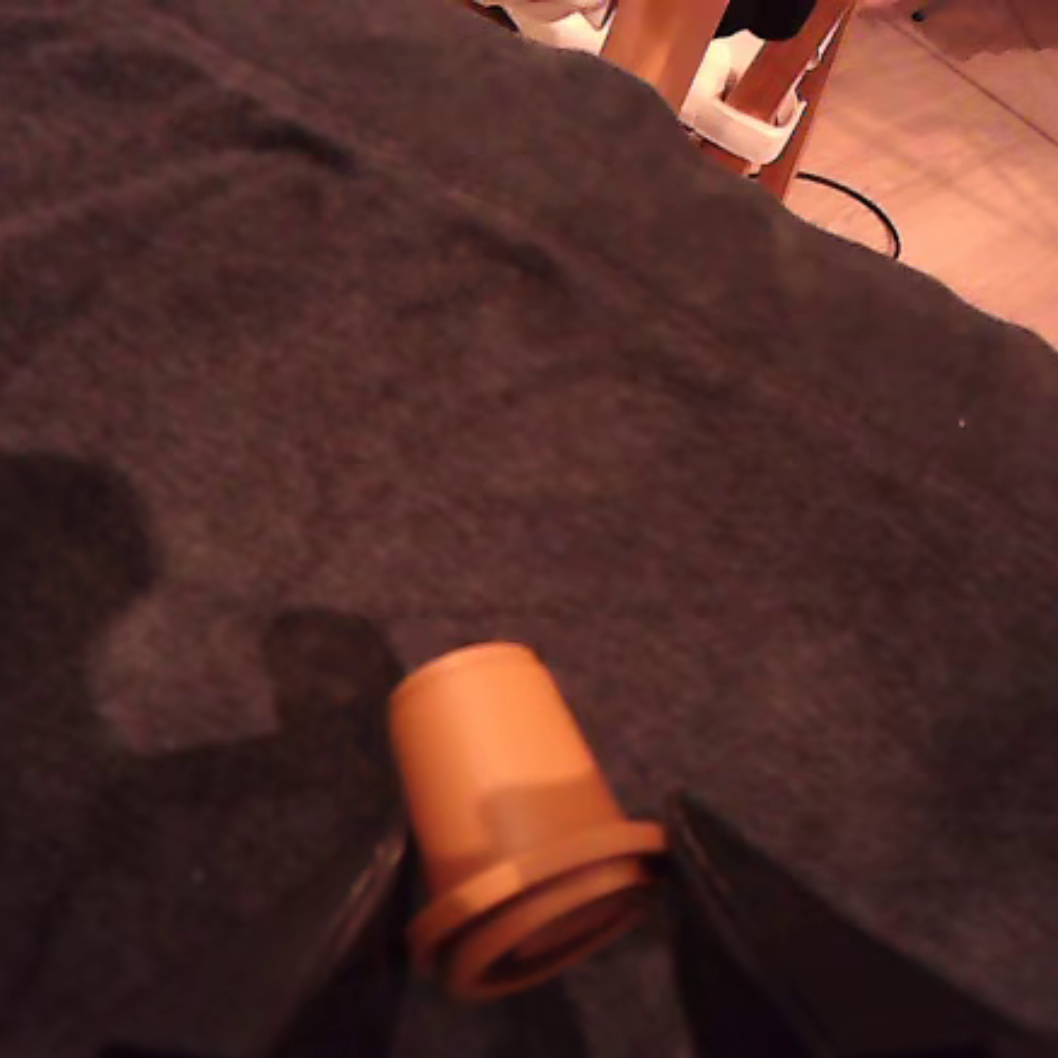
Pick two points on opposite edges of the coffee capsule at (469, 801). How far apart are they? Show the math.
Actual size ≈ 3.8 cm
Opposite edges: (392, 695), (582, 957)
Size in the image = √((582 - 392)² + (957 - 695)²) = 324 px
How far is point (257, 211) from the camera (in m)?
0.236
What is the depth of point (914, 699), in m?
0.208
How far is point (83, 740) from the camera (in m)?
0.179
